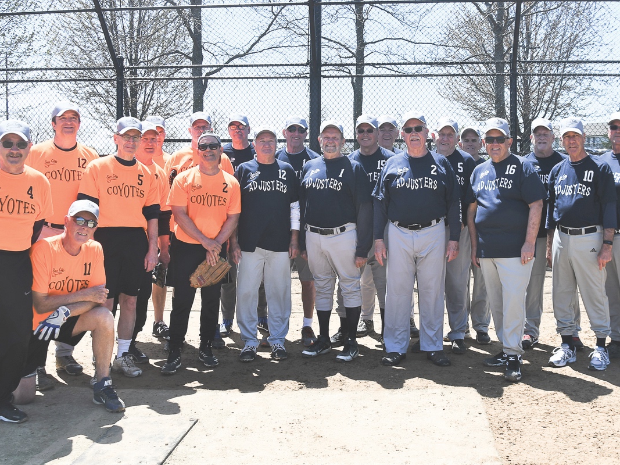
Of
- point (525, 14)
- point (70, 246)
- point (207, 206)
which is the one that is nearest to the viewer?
point (70, 246)

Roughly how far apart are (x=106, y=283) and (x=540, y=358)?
3.84m

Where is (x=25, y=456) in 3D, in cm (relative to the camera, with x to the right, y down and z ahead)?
(-164, 129, 337)

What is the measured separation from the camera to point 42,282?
13.0 feet

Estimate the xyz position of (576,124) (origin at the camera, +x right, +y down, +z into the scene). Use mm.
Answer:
(2280, -929, 5079)

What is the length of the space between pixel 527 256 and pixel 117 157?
3423mm

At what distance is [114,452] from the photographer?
337cm

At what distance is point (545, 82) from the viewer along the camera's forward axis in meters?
11.0

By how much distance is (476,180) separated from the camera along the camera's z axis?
16.8 feet

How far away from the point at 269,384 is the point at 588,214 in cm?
301

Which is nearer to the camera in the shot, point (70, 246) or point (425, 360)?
point (70, 246)

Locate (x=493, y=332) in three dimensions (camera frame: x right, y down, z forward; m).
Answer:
(1.96, 1.07, 6.34)

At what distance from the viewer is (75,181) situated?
15.8ft

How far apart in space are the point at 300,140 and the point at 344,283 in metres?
1.65

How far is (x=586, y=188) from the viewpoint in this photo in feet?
16.4

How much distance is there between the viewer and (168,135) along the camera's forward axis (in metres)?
9.94

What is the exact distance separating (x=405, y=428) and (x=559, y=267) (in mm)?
2437

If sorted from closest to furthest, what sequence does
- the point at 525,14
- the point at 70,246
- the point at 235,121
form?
the point at 70,246
the point at 235,121
the point at 525,14

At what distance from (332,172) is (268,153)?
617mm

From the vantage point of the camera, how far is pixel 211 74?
879cm

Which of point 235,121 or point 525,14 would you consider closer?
point 235,121

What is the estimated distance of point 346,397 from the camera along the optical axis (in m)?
4.32

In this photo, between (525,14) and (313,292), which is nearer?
(313,292)
